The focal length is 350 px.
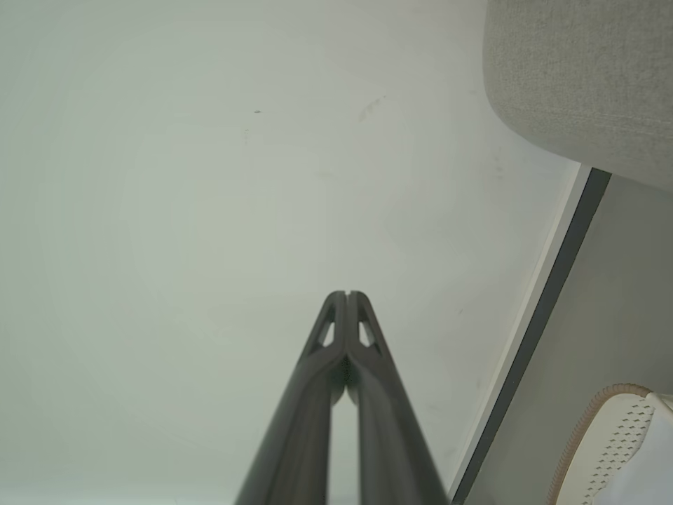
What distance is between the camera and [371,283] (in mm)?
635

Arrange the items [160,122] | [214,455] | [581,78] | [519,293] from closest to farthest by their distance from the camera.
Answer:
1. [581,78]
2. [160,122]
3. [519,293]
4. [214,455]

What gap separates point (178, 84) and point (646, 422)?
0.761m

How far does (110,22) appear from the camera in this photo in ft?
1.559

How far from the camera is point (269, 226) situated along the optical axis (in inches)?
23.30

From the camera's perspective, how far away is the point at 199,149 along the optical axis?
0.544m

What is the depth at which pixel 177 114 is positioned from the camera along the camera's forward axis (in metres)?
0.524

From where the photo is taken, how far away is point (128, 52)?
49.1 centimetres

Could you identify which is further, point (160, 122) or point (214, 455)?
point (214, 455)

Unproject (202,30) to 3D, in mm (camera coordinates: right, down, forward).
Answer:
(-183, -301, 484)

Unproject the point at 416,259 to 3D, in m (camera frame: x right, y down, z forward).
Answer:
(0.145, 0.012, 0.618)

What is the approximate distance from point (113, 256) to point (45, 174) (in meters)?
0.158

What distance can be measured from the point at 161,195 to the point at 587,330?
785 millimetres

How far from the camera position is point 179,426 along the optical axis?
0.775 metres

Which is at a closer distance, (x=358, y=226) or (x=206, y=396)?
(x=358, y=226)

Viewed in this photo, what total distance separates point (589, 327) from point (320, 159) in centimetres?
56.8

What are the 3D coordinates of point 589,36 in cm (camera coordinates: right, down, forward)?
(15.5, -13.3, 20.5)

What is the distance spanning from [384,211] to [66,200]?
52.2 cm

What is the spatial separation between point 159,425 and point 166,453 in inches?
3.95

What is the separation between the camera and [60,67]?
494mm

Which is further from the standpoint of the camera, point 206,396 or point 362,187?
point 206,396

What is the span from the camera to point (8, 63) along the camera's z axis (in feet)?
1.598

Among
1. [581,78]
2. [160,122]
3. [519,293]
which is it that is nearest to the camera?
[581,78]
